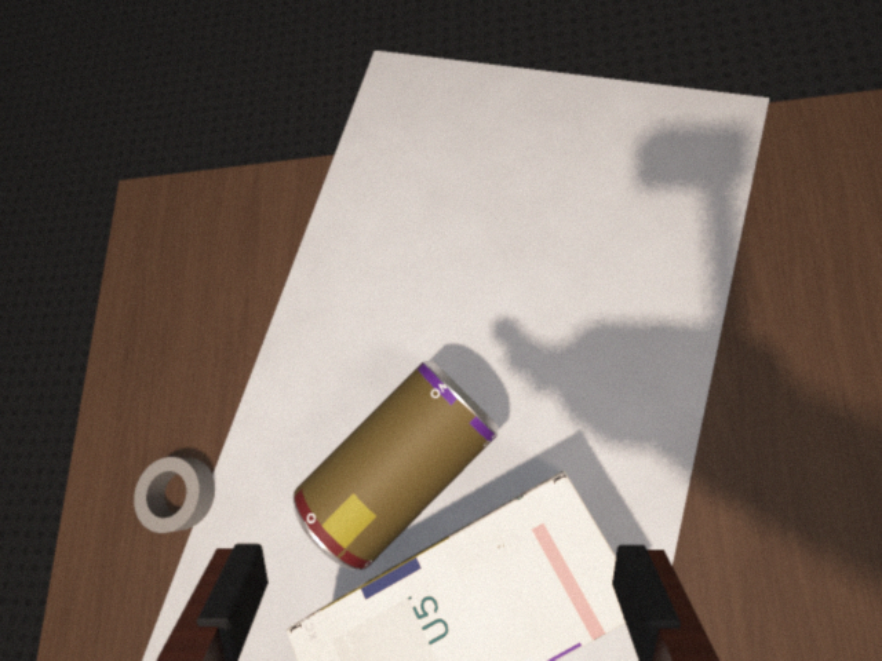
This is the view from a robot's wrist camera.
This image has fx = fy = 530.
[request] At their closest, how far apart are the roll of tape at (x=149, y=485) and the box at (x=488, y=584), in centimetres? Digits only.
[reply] 11.2
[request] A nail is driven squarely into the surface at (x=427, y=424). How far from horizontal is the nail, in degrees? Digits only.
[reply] 82
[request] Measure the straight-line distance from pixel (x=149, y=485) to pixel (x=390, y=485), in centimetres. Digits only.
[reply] 19.7
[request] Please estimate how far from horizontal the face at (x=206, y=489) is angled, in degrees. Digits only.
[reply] 89
